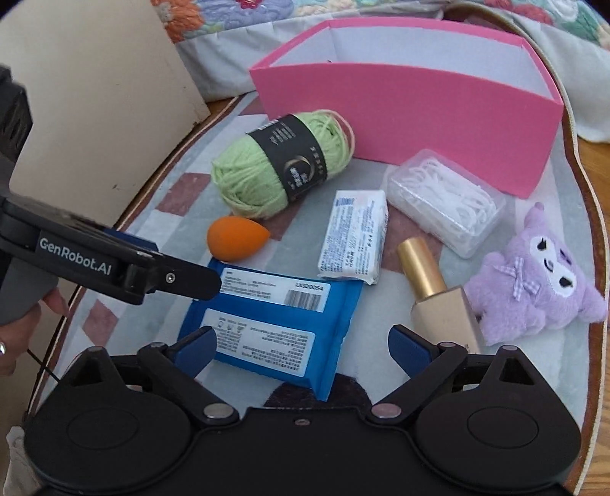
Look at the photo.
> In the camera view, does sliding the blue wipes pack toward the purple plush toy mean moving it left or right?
right
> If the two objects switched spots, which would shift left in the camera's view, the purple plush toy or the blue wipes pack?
the purple plush toy
